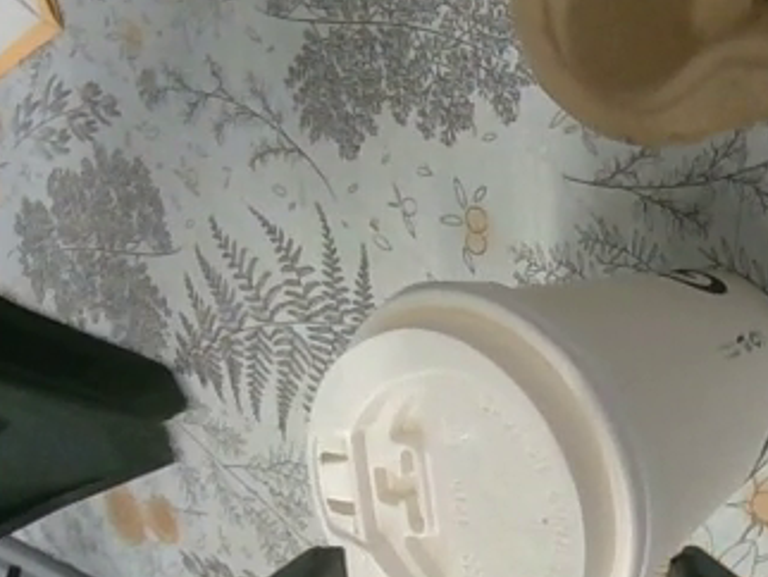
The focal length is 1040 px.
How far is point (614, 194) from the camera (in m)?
0.316
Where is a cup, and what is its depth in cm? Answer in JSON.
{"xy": [544, 420], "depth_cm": 20.0}
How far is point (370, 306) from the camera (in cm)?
40.0
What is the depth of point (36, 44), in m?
0.497
